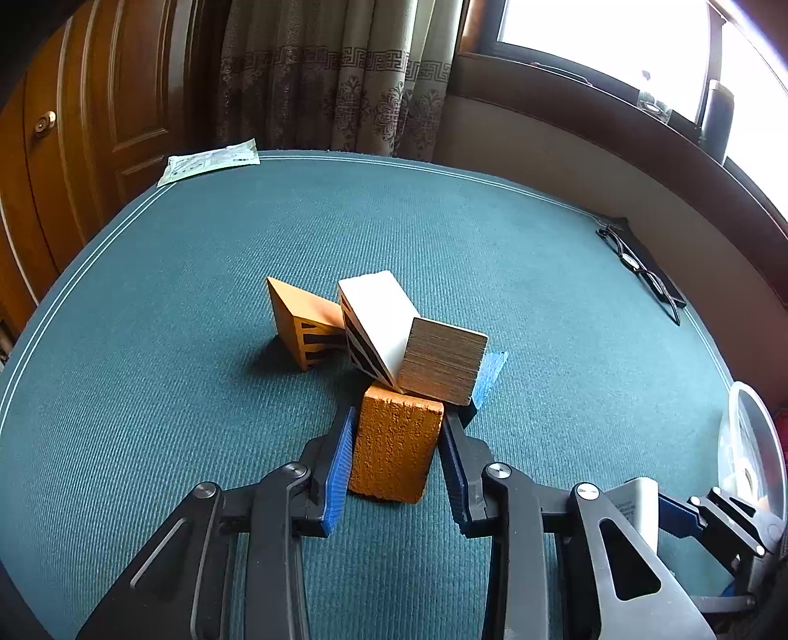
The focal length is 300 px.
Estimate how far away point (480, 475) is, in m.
0.076
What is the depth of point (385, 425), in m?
0.106
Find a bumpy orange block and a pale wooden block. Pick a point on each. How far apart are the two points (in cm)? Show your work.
Bumpy orange block: pixel (398, 427), depth ≈ 10.6 cm
Pale wooden block: pixel (442, 358), depth ≈ 11.0 cm
Difference across the image ≈ 2.9 cm
Depth difference = 11.0 - 10.6 = 0.4 cm
Total distance = √(difference across the image² + depth difference²) = √(2.9² + 0.4²) = 2.9 cm
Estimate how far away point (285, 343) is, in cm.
14.6
